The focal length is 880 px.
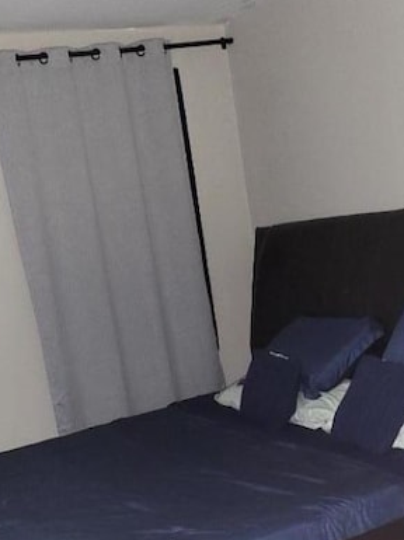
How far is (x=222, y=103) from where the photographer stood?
4.87m

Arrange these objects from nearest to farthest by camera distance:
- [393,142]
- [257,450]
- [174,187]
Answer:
1. [257,450]
2. [393,142]
3. [174,187]

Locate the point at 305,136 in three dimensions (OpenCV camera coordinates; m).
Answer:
(0.50, -0.63, 4.35)

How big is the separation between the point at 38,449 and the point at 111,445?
31 cm

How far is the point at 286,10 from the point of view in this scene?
4.30 meters

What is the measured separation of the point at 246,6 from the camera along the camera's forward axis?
14.6 ft

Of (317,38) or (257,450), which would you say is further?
(317,38)

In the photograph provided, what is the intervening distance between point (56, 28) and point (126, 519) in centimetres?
257

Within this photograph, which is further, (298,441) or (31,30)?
(31,30)

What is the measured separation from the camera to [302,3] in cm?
419

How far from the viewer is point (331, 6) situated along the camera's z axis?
4000mm

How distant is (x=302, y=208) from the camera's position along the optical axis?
4.46 meters

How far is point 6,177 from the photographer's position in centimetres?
419

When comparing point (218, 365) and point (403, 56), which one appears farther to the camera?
point (218, 365)

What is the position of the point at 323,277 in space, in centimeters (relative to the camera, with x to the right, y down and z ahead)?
(55, 4, 398)

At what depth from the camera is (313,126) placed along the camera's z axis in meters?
4.26

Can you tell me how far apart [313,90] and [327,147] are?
10.7 inches

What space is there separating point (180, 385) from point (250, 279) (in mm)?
768

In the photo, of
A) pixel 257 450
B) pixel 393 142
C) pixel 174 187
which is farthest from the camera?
pixel 174 187

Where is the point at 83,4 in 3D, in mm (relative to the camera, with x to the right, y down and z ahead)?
(-508, -1123, 3952)

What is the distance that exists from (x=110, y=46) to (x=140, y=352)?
149cm

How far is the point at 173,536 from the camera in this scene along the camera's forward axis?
2471 millimetres

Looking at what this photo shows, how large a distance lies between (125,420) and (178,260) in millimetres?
998
